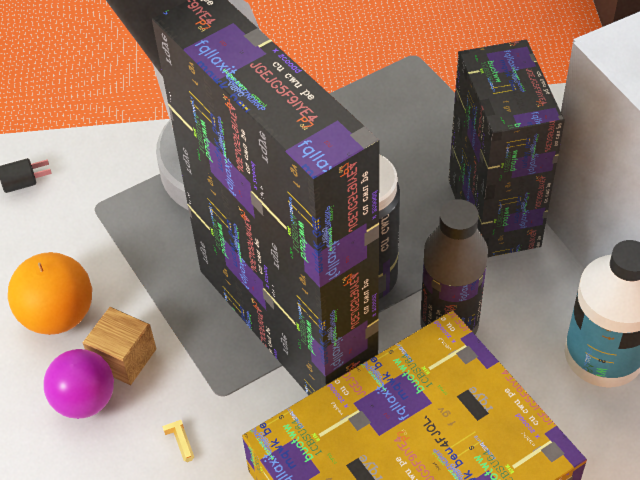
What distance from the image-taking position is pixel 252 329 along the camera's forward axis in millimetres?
1042

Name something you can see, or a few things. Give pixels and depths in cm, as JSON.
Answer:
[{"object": "ball", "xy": [78, 383], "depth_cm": 96.0}, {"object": "charger", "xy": [21, 174], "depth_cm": 114.4}]

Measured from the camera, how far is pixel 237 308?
1.047m

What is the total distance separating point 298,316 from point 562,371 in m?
0.247

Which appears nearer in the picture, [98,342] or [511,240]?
[98,342]

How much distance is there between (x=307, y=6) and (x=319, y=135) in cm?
196.5

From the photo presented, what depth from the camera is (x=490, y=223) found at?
3.428 ft

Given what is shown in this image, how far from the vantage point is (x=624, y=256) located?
91.1 cm

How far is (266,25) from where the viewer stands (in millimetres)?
2649

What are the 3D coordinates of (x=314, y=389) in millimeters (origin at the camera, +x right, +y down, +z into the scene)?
(-5, 123, 980)

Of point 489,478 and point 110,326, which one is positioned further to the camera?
point 110,326

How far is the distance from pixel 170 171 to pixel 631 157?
425 mm

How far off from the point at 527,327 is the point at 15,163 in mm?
509

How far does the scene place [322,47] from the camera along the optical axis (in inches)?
102.34

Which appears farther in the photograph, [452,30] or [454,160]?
[452,30]

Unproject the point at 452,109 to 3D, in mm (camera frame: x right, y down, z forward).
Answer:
(133, -131, 1200)

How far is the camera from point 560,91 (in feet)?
3.980

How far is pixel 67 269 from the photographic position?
3.346ft
